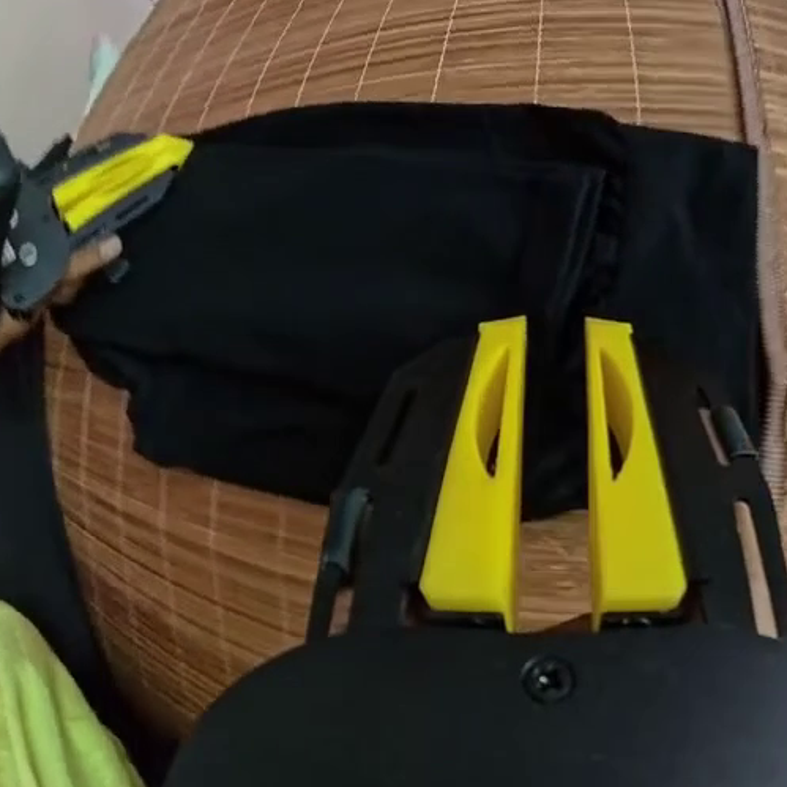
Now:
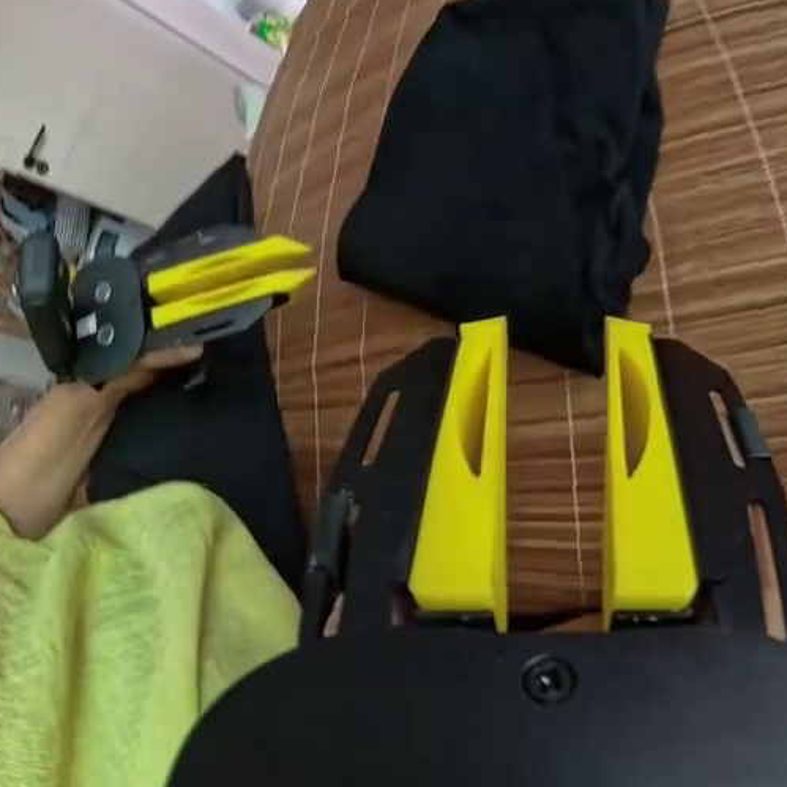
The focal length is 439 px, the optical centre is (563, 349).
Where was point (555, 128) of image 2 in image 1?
[293, 355]
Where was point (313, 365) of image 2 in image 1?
[82, 485]
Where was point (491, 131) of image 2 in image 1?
[236, 317]
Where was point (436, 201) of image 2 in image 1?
[177, 381]
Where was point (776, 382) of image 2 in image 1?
hidden
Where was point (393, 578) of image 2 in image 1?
on the gripper
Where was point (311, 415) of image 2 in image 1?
[84, 535]
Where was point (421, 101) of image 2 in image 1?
[191, 220]
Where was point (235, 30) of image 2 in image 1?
out of view
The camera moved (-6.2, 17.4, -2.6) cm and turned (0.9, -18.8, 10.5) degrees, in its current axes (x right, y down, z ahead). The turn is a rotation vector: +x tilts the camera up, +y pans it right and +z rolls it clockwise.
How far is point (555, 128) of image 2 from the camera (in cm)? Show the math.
Match in image 1: (293, 355)
Lens distortion: too large to triangulate
Depth ~ 27.3 cm
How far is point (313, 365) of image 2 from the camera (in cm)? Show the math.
Match in image 1: (82, 485)
Lens distortion: too large to triangulate
Depth ~ 36.6 cm
